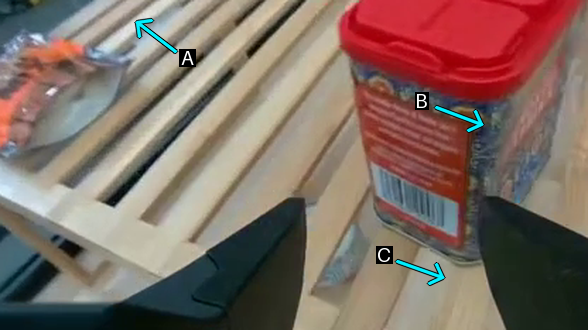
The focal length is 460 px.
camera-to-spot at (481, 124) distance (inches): 4
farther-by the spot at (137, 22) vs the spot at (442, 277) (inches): 6
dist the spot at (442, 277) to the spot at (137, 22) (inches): 10
